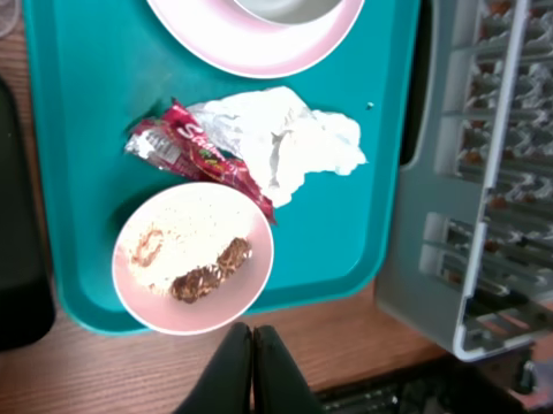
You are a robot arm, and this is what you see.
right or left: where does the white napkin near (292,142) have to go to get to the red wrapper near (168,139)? left
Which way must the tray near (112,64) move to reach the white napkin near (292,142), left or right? right
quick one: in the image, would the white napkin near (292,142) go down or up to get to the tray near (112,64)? up
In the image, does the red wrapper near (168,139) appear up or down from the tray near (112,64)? down
